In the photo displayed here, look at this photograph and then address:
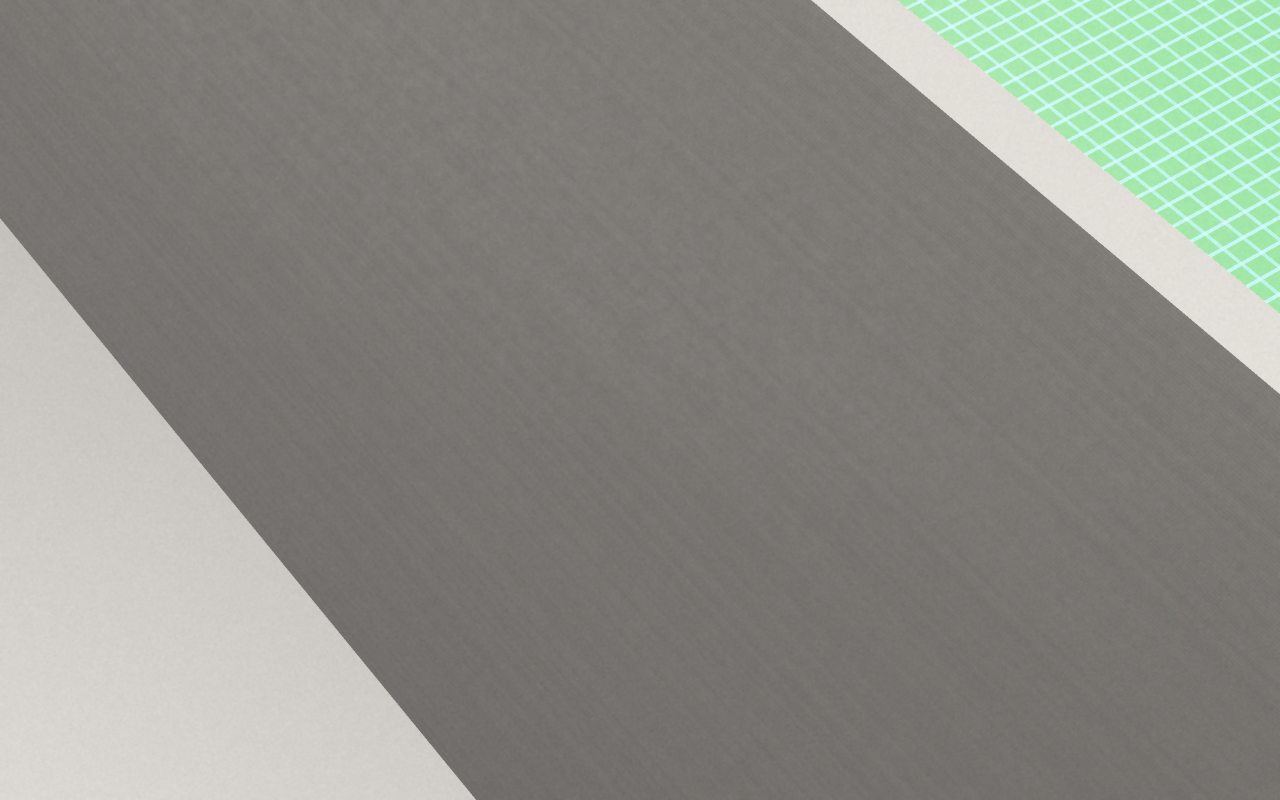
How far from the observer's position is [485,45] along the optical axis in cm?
33.6

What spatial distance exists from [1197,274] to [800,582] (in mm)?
95

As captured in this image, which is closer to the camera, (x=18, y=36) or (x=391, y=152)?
(x=391, y=152)

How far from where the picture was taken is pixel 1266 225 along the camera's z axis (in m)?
1.445

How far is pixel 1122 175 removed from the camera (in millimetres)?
1473

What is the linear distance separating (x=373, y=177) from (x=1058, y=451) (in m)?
0.142

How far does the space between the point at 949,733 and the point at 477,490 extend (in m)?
0.110

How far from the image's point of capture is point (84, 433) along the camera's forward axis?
0.532 meters

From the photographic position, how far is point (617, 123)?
315 mm

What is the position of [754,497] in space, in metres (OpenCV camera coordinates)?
(0.013, 0.011, 0.329)

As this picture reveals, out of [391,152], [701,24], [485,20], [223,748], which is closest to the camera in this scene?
[701,24]

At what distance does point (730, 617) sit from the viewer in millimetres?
351

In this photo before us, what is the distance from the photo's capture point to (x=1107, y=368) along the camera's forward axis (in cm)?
25.4

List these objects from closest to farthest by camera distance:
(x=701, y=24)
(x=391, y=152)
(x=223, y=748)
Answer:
1. (x=701, y=24)
2. (x=391, y=152)
3. (x=223, y=748)

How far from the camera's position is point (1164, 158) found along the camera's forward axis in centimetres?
148.0

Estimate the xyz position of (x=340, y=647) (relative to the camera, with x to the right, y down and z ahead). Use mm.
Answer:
(-50, 41, 497)

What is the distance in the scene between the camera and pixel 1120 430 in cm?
25.7

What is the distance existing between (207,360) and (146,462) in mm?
42

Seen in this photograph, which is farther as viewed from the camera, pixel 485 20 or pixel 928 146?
pixel 485 20

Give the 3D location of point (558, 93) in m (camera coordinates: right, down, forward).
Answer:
(-0.009, -0.033, 0.325)

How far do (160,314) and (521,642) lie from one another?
4.57 inches

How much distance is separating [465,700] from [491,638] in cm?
2.8
